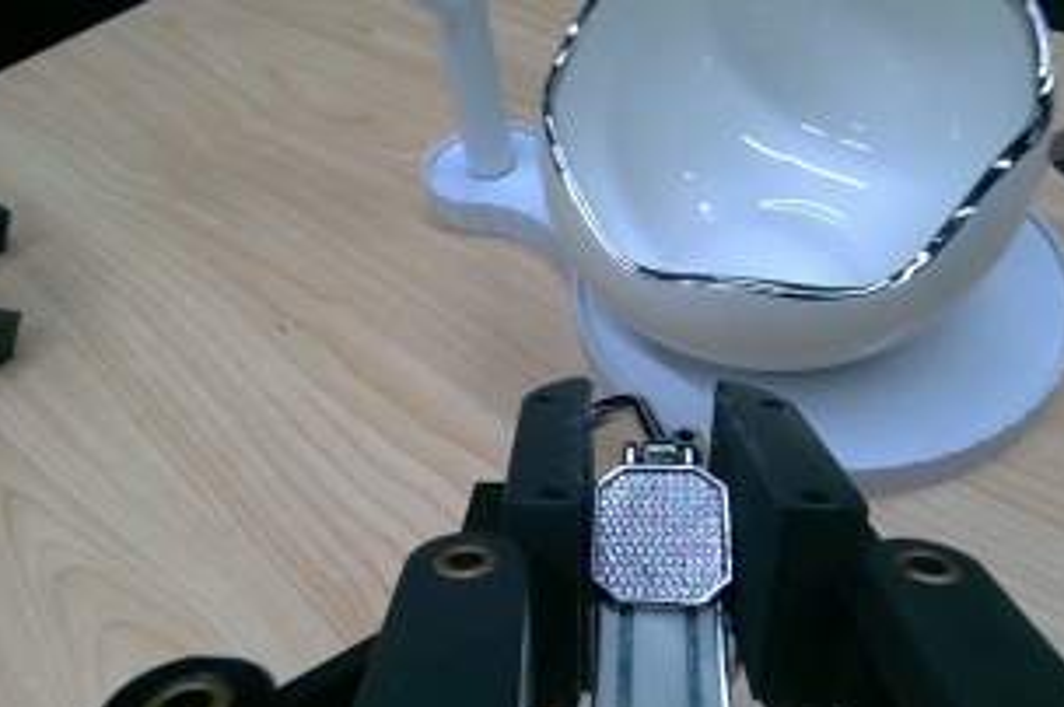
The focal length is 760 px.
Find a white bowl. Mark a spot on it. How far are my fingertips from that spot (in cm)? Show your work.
Where the fingertips would meet: at (650, 464), depth ≈ 11.2 cm
White bowl: at (796, 148), depth ≈ 26.3 cm
Ahead = object depth - fingertip depth = 26.3 - 11.2 = 15.1 cm
Right of the fingertips ≈ 6.2 cm
Down from the fingertips ≈ -10.0 cm
Distance = √(ahead² + right² + down²) = √(15.1² + 6.2² + (-10.0)²) = 19.1 cm
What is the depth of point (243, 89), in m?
0.411
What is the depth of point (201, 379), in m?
0.283
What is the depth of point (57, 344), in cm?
30.4
